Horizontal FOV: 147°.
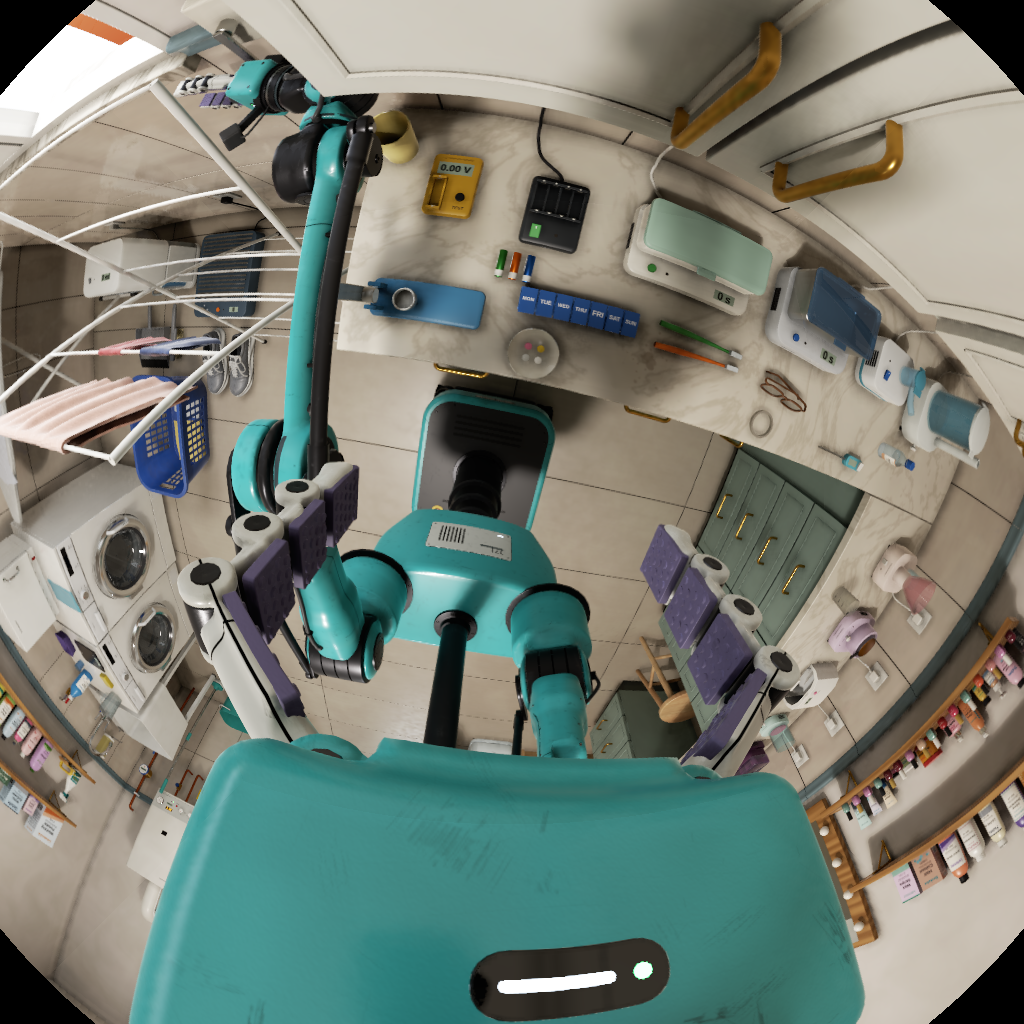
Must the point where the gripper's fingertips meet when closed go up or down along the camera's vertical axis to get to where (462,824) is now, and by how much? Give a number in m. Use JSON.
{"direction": "down", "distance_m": 0.029}

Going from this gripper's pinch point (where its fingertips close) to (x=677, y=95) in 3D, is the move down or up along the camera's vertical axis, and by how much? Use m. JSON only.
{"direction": "up", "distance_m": 0.256}

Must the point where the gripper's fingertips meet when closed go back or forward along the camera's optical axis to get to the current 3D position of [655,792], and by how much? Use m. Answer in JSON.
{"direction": "back", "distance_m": 0.110}

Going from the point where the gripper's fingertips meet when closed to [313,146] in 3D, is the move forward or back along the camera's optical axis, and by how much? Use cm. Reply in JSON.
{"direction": "forward", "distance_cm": 7.5}

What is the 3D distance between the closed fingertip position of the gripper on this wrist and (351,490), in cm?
5.9

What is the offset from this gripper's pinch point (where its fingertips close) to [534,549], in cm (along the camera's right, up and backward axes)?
(5.2, -8.1, -73.9)

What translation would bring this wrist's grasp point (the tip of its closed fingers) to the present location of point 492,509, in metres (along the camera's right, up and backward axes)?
(-0.054, 0.010, -0.982)

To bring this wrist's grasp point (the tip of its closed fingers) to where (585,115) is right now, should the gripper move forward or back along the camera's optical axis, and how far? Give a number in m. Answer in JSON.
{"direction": "forward", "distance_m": 0.036}

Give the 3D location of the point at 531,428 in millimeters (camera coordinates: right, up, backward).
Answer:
(67, 289, -1354)

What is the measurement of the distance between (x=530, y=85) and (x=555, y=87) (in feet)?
0.055

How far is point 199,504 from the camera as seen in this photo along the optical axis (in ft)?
5.657

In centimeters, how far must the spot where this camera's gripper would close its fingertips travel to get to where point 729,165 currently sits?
32.1

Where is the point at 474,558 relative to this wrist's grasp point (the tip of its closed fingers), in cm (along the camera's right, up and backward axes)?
(-7.2, -8.8, -62.4)

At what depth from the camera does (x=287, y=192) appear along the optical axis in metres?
0.257

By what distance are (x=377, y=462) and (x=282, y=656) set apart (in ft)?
5.366

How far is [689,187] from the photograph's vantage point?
504 mm

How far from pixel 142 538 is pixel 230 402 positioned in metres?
0.958

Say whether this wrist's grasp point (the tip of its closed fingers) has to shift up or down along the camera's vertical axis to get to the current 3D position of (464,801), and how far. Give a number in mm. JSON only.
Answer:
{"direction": "down", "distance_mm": 28}

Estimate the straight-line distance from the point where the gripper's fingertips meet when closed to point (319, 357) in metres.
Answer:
0.226

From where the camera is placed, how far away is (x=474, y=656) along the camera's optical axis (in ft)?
7.200
